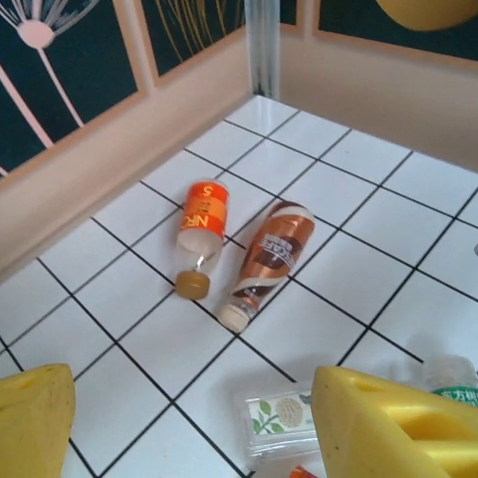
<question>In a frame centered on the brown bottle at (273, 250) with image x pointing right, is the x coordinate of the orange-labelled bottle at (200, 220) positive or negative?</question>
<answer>negative</answer>
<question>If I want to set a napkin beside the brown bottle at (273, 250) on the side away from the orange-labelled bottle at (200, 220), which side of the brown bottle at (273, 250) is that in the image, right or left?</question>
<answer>right</answer>
